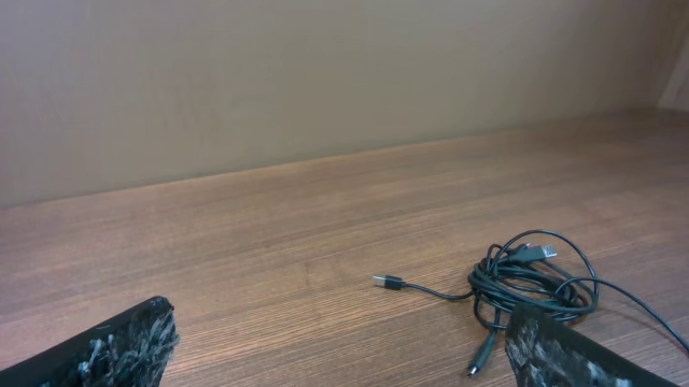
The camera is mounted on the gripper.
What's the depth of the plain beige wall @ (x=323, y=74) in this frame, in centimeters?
~58.9cm
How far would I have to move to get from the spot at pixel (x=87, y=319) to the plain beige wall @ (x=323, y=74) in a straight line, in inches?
~18.3in
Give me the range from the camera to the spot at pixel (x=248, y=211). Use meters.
~0.486m
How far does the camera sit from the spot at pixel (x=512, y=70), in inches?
~27.7in
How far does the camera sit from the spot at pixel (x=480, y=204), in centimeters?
~47.9cm
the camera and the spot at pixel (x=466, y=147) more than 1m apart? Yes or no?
No
